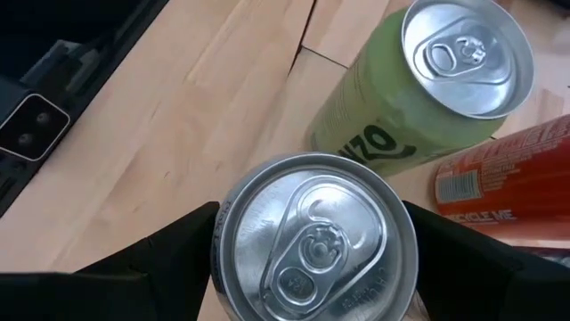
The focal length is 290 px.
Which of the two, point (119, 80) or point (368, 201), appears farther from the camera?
point (119, 80)

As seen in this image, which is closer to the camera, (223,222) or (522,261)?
(522,261)

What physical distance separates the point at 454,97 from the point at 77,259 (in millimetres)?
253

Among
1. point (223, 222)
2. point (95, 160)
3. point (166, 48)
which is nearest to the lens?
point (223, 222)

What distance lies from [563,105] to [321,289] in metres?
0.402

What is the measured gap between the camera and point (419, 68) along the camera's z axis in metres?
0.101

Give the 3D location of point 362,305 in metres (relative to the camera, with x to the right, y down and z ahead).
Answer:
(0.021, 0.039, 0.077)

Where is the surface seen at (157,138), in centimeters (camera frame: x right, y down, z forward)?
(-10.4, -1.9, 23.9)

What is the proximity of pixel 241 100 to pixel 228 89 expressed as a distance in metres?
0.016

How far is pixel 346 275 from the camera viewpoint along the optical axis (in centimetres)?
7.8

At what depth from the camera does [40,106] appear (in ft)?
0.648

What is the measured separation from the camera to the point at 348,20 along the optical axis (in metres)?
0.300

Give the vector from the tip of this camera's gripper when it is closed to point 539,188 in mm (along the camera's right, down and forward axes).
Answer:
(117, -5, 34)

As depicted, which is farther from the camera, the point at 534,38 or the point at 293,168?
the point at 534,38

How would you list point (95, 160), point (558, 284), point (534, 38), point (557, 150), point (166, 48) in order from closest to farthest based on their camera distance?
point (558, 284), point (557, 150), point (95, 160), point (166, 48), point (534, 38)

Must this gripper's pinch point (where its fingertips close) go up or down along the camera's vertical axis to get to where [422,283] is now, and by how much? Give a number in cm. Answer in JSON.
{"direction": "down", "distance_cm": 1.8}

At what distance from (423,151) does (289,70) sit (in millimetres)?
181

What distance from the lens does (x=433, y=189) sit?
0.725 ft

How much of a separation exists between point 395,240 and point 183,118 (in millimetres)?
211

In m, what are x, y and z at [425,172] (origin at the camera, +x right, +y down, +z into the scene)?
(0.111, 0.008, 0.224)

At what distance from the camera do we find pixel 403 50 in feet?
0.333

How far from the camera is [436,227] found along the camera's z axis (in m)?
0.081

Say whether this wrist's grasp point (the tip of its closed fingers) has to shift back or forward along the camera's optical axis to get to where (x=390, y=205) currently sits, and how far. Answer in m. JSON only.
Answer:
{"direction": "back", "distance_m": 0.024}

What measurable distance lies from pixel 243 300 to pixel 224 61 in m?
0.232

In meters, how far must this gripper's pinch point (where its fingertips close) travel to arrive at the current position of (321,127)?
0.094

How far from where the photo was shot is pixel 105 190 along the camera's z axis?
0.731ft

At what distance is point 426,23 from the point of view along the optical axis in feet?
0.344
